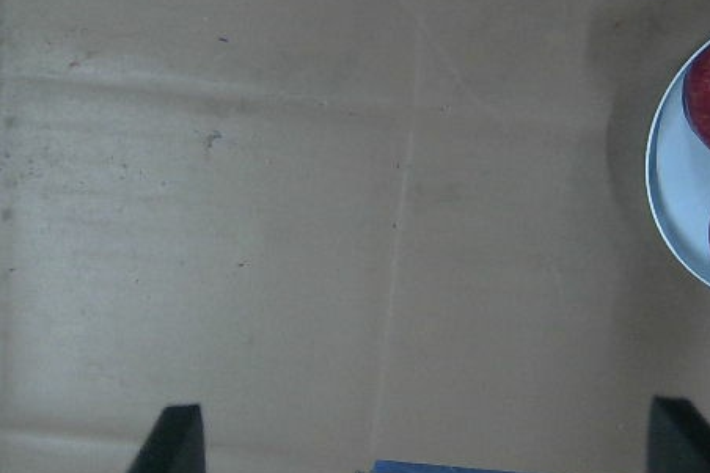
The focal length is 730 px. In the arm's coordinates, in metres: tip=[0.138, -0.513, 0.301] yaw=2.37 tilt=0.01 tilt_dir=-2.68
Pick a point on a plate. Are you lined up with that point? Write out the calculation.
Plate: pixel (671, 203)
Where the gripper would land: (387, 208)
Offset right in the image: about 0.180 m
Offset up in the image: about 0.000 m
Image right, in the arm's axes = (cos(yaw), sin(yaw)) = (cos(2.37), sin(2.37)) = (-0.717, 0.697)
Image up, in the arm's axes = (-sin(yaw), cos(yaw)) = (-0.697, -0.717)
Move = offset right * image right + offset up * image up = 0.180 * (-0.717, 0.697) + 0.000 * (-0.697, -0.717) = (-0.129, 0.125) m
New position = tip + move = (0.138, -0.513) + (-0.129, 0.125) = (0.009, -0.388) m
Length of the move = sqrt((-0.129)^2 + 0.125^2) = 0.180 m
Lined up (within 0.02 m)? 0.180 >= 0.02, so no
